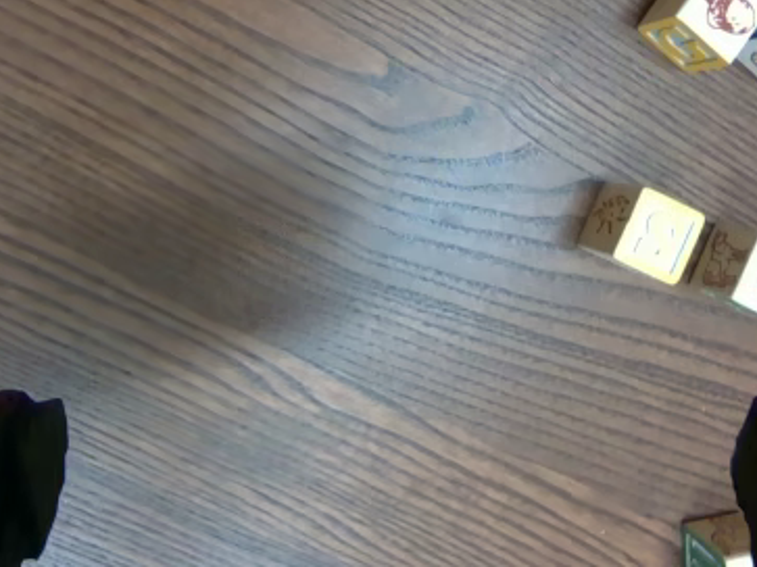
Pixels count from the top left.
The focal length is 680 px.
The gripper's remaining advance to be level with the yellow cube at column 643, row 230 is 16 cm.
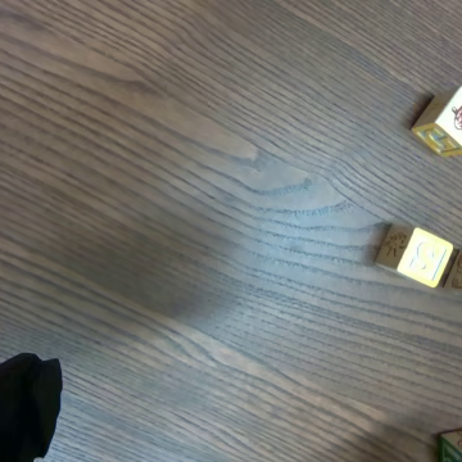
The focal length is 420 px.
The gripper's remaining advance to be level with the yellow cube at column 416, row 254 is 16 cm.
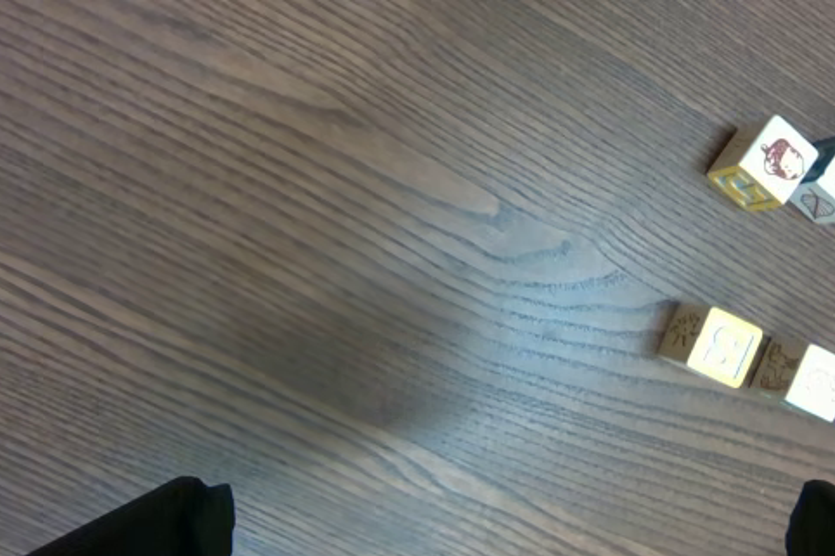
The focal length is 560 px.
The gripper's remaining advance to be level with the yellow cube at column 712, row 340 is 16 cm.
